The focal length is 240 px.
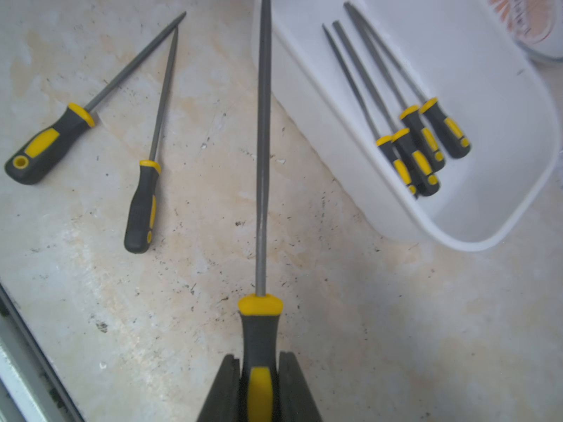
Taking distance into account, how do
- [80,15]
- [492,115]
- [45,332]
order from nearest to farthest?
1. [45,332]
2. [80,15]
3. [492,115]

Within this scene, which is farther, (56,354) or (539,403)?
(539,403)

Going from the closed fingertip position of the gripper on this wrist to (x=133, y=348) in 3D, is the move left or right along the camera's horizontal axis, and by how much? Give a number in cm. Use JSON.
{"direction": "left", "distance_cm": 9.3}

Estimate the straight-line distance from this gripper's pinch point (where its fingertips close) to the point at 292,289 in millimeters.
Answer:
96

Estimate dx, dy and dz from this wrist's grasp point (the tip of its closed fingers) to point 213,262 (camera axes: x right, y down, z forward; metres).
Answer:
(-0.044, -0.018, 0.079)

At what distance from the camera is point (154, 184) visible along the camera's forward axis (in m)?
0.16

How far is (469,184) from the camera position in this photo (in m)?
0.24

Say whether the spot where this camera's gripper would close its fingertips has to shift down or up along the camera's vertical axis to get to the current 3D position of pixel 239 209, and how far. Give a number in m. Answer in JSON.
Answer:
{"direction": "up", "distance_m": 0.055}

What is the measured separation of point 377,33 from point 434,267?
0.21 meters

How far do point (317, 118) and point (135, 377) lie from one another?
0.21 meters

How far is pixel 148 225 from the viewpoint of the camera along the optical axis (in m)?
0.15

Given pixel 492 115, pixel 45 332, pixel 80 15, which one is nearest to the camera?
pixel 45 332

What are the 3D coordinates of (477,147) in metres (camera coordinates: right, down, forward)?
(0.184, -0.056, 0.246)

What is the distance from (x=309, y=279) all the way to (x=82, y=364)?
16.6 cm

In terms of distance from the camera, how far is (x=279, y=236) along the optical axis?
0.19 m

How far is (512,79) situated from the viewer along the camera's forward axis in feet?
0.70

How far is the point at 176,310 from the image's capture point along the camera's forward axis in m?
0.16

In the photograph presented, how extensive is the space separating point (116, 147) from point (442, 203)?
0.920ft

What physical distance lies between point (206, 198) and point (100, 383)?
0.442 ft

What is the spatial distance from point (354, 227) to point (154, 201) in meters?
0.16

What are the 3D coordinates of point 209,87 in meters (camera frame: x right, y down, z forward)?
(-0.060, -0.094, 0.192)

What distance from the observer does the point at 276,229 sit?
19.0 centimetres

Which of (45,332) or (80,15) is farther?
(80,15)

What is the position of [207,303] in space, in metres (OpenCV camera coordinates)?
(-0.055, 0.064, 0.167)

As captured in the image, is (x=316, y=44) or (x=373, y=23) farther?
(x=373, y=23)

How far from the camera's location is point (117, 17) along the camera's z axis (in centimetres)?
17.9

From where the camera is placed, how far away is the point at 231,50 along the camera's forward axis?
203mm
